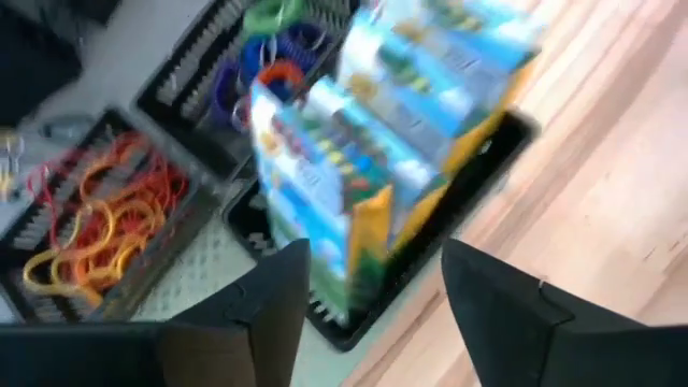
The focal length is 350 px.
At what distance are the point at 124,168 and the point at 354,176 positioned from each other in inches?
9.59

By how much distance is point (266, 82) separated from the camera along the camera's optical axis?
0.865 ft

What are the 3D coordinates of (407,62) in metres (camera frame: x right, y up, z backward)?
(0.027, 0.059, -0.153)

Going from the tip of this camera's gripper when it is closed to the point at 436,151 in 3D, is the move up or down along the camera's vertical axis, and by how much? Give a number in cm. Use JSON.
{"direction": "up", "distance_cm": 3.8}

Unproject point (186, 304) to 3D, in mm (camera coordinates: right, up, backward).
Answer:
(-123, -83, -266)

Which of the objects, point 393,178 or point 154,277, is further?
point 154,277

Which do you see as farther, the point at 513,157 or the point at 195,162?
the point at 195,162

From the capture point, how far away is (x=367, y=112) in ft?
0.503

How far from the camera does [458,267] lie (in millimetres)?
92

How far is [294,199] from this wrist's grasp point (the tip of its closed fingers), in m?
0.058

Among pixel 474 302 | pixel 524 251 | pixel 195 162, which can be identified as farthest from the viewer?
pixel 524 251

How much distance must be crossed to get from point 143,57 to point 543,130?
2.018m

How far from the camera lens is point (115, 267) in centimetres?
26.8

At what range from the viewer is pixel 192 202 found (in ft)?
0.769

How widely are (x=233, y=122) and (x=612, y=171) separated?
0.368 meters

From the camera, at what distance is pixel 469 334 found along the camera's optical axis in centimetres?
8.8

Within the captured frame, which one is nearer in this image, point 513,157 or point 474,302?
point 474,302

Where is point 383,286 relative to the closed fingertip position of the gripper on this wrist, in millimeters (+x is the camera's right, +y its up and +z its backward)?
(8, -27, -68)

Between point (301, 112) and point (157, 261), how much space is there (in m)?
0.175

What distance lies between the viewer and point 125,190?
28.7 cm

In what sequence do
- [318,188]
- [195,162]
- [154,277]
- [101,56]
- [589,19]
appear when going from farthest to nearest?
[101,56] → [589,19] → [154,277] → [195,162] → [318,188]

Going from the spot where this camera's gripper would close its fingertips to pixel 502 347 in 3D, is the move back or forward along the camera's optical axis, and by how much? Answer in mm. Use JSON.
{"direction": "back", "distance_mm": 36}

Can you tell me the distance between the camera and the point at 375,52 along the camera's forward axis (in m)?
0.158

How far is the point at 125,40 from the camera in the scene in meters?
1.862

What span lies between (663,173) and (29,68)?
2450 millimetres

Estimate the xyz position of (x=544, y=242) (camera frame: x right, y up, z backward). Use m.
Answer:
(0.200, -0.046, -0.349)

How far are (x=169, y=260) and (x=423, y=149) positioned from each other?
21.4cm
